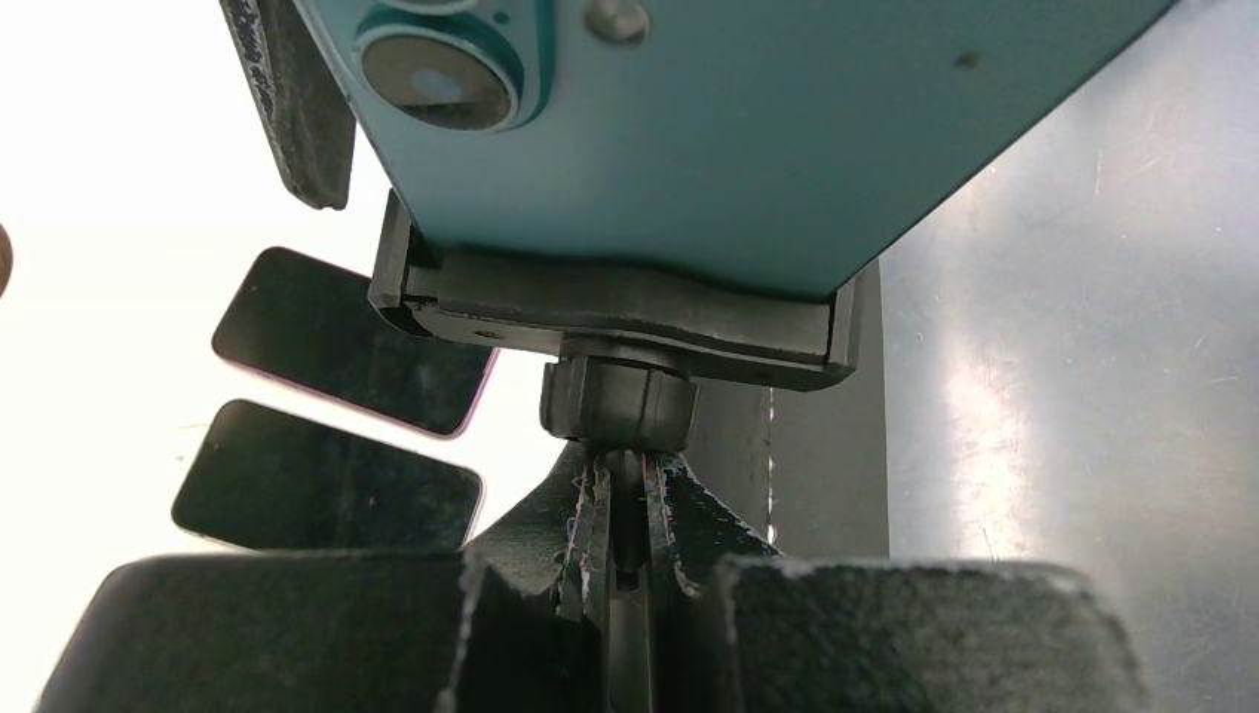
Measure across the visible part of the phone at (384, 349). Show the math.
Real size ≈ 14.8 cm
Edge pixels: (235, 296), (481, 384)
Apparent size = √((481 − 235)² + (384 − 296)²) = 261 px
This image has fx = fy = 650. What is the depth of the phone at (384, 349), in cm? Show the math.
Distance = focal length × real size / apparent size = 650 × 14.8 / 261 = 36.9 cm
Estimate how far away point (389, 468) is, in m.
0.338
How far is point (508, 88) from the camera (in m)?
0.061
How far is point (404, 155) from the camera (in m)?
0.080
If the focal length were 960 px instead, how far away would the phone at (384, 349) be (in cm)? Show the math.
Distance = focal length × real size / apparent size = 960 × 14.8 / 261 = 54.4 cm
